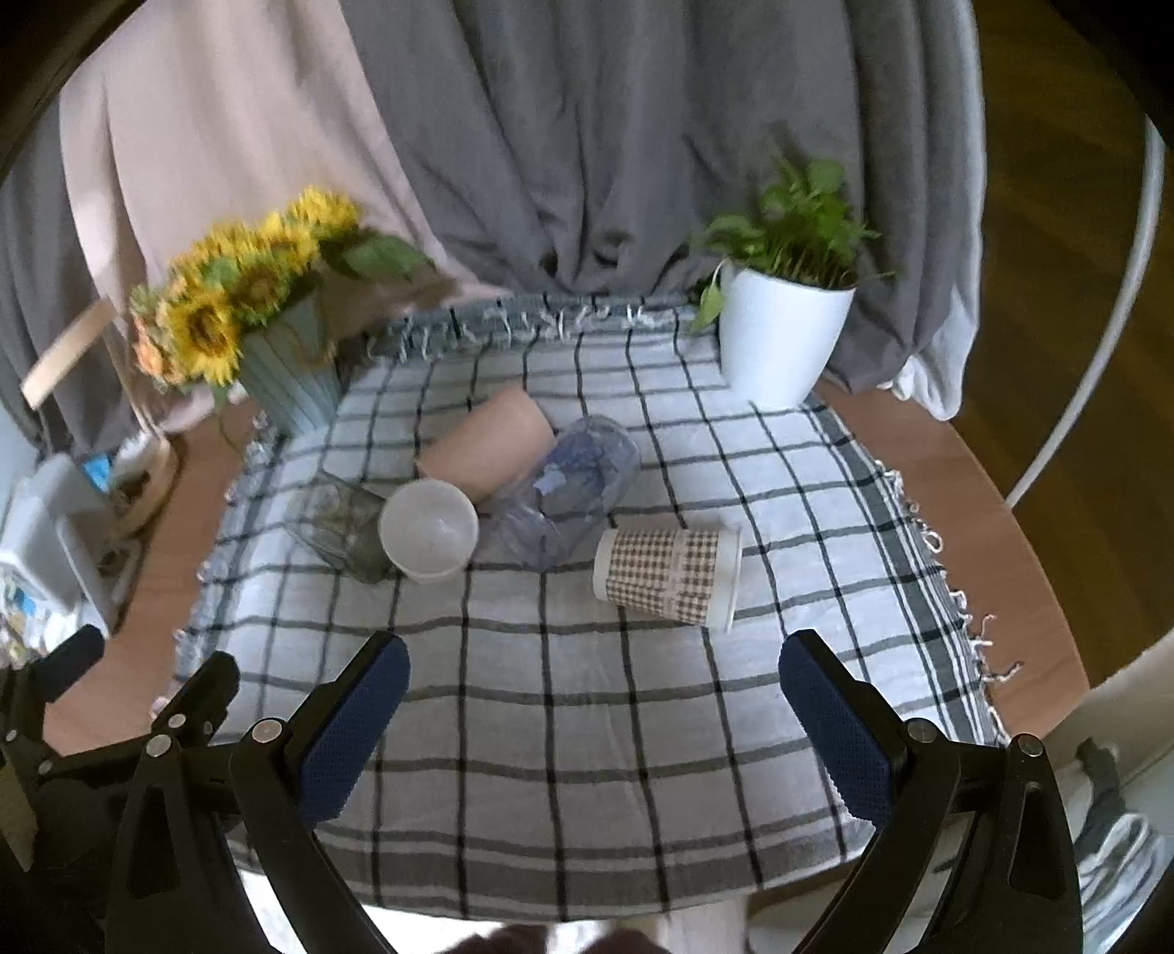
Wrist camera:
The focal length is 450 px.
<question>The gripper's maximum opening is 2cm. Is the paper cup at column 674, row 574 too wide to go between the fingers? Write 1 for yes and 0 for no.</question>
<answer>1</answer>
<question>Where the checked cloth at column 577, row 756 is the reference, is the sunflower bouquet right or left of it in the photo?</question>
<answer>Left.</answer>
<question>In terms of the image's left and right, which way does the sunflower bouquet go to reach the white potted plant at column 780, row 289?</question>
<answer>Right.</answer>
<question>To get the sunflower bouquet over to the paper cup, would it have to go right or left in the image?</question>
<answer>Right.</answer>
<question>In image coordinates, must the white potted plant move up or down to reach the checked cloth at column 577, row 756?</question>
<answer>Down.</answer>
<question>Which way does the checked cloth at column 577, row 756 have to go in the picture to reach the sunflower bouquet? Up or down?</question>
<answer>Up.</answer>
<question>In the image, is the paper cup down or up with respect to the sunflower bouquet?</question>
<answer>Down.</answer>
